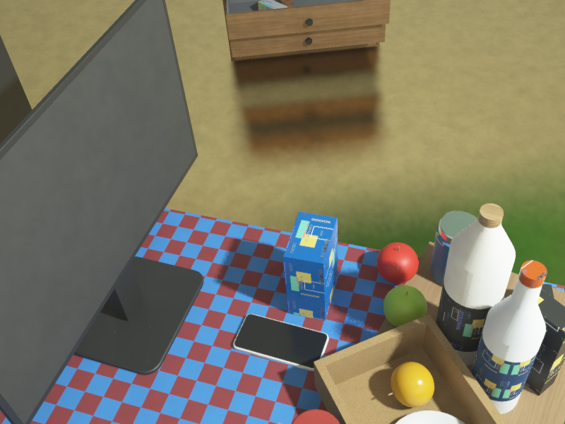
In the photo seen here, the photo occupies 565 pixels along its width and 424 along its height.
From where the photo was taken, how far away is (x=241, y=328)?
1115 millimetres

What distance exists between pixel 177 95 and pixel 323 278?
0.400 metres

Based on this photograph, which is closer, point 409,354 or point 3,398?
point 3,398

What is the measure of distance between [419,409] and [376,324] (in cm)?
16.6

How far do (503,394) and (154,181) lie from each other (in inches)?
25.21

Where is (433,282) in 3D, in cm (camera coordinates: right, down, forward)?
(26.9, 12.5, 116.6)

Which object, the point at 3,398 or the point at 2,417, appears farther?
the point at 2,417

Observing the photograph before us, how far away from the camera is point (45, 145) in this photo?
32.02 inches

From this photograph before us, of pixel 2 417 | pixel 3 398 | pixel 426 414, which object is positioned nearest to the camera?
pixel 3 398

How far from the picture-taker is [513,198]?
218.4 cm

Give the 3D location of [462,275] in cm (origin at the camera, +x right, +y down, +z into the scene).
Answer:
(24.8, 8.7, 90.1)

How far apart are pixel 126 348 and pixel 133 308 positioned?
77 millimetres

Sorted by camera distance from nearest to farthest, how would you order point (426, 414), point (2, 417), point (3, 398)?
point (3, 398), point (426, 414), point (2, 417)

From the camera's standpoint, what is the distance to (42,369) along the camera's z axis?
35.51 inches

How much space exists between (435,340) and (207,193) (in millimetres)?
1406

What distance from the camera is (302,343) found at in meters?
1.089

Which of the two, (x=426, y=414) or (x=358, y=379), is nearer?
(x=426, y=414)

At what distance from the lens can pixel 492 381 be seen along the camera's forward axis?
931 mm

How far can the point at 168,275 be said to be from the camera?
1.203 meters

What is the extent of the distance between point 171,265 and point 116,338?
17.2 cm

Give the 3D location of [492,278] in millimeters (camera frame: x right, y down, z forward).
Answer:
(283, 89, 886)

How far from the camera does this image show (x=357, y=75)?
8.917 ft

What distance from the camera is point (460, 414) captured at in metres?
0.990
